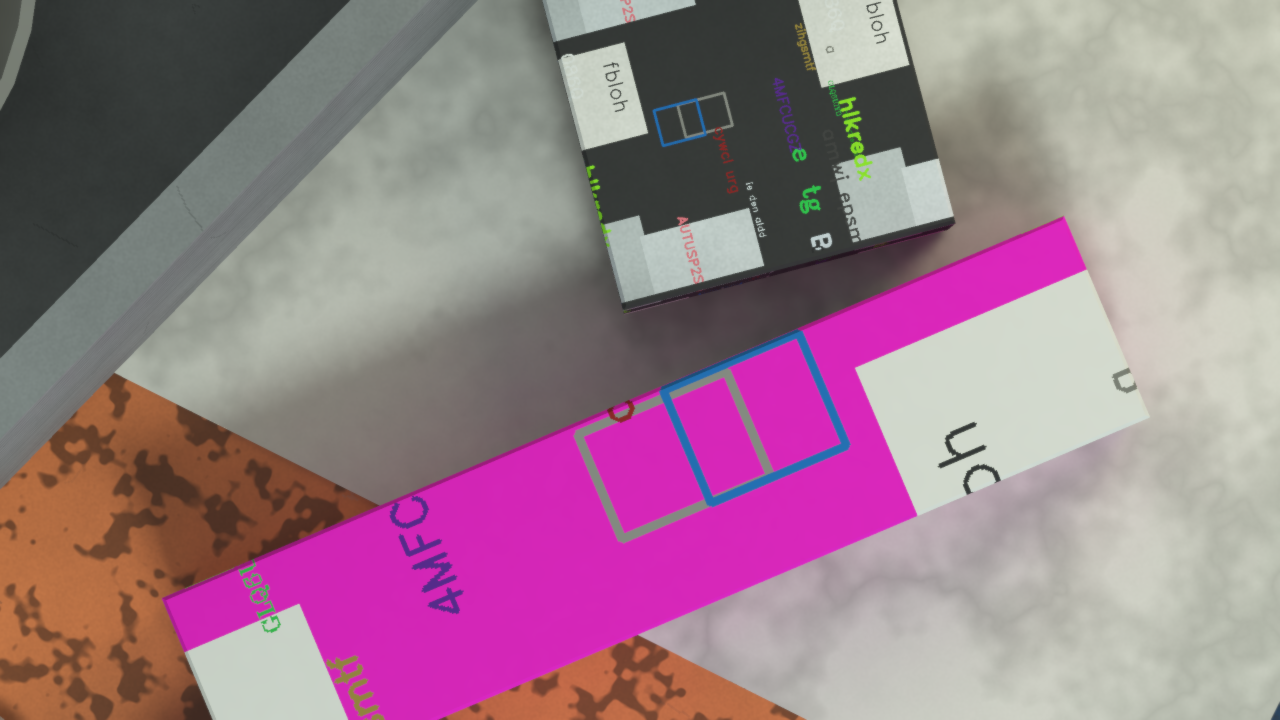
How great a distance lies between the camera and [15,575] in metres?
1.038

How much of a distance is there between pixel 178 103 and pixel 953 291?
17.5cm

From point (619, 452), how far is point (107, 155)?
0.438 feet

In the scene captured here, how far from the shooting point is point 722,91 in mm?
1012

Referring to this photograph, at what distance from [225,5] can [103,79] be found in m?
0.031

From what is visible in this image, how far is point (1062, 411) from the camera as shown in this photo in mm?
1002

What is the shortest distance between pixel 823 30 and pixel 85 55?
6.38 inches

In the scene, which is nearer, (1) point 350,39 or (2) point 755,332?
(1) point 350,39

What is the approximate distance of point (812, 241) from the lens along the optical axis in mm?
1011

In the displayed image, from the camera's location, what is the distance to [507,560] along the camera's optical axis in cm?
100.1

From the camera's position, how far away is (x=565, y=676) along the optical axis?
3.404 ft

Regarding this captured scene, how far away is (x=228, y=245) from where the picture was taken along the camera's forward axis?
1023 millimetres

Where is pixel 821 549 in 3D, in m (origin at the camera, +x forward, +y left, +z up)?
(1.001, -0.038, -0.040)

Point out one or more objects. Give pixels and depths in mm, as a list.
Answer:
- box [671,497]: 1002 mm

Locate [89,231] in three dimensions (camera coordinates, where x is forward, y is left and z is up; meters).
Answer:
(1.037, 0.120, 0.028)

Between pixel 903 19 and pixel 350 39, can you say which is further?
pixel 903 19

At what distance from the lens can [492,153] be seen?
104.0 centimetres

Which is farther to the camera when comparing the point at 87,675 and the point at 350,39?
the point at 87,675
